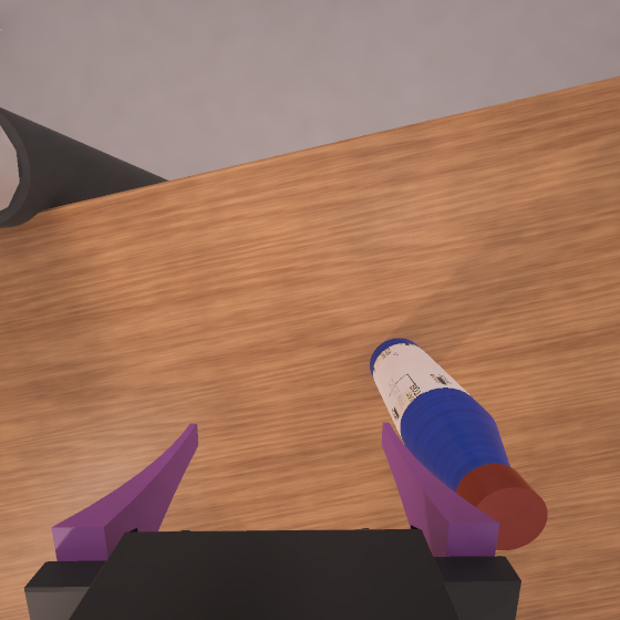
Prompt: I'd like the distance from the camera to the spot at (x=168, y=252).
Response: ~252 millimeters

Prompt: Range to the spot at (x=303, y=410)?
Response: ~284 millimeters

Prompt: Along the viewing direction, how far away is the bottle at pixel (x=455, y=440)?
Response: ~146 millimeters

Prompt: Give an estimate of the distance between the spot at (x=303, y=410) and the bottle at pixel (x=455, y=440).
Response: ~160 millimeters

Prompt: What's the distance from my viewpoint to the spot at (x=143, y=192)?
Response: ~242 millimeters

